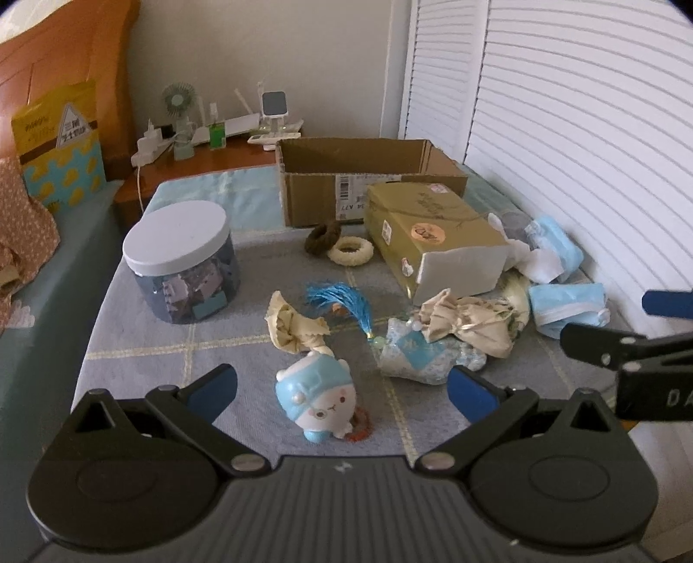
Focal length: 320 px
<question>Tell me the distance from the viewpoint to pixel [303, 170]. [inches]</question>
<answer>About 17.4 inches.</answer>
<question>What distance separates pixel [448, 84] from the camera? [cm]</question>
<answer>About 65.1 centimetres.</answer>
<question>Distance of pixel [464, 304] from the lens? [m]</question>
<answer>About 0.228 metres.</answer>
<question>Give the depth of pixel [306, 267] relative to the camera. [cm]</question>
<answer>About 31.8 centimetres.</answer>
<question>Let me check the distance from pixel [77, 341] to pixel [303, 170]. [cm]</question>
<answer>About 52.5 centimetres.</answer>
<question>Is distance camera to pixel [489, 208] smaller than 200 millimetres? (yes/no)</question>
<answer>No.</answer>
